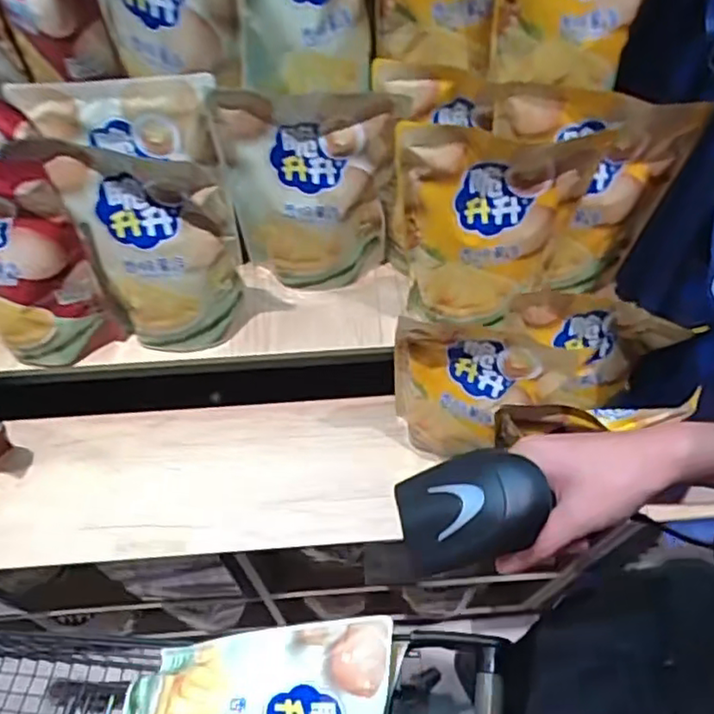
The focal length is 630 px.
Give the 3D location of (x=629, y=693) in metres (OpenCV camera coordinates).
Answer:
(0.177, 0.218, 0.406)

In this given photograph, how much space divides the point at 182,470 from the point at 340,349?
0.27m

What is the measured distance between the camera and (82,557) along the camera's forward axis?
2.511ft

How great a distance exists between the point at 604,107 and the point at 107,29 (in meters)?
0.52

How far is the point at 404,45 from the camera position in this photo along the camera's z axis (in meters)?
0.71

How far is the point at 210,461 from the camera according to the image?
831mm

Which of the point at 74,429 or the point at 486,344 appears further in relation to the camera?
the point at 74,429

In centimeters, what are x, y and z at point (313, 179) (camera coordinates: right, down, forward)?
(-4.8, -19.5, 69.0)

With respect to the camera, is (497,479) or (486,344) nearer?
(497,479)

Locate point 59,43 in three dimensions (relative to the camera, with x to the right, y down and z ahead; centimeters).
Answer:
(-31.1, -32.8, 65.6)

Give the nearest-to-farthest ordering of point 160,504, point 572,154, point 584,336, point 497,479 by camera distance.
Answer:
point 497,479, point 572,154, point 584,336, point 160,504

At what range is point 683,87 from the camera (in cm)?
65.0

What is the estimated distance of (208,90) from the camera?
616 millimetres

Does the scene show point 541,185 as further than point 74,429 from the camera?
No

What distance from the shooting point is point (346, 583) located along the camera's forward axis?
101.8 cm

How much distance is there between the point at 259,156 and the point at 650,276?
495 mm

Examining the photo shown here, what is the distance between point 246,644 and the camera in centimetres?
62.3

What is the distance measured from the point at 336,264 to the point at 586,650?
0.50 metres

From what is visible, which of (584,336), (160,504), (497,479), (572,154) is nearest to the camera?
(497,479)

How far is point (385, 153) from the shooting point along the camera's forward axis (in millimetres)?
683

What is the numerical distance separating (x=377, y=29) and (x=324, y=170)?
174mm

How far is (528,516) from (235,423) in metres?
0.54

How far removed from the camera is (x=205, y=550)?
77.1 cm
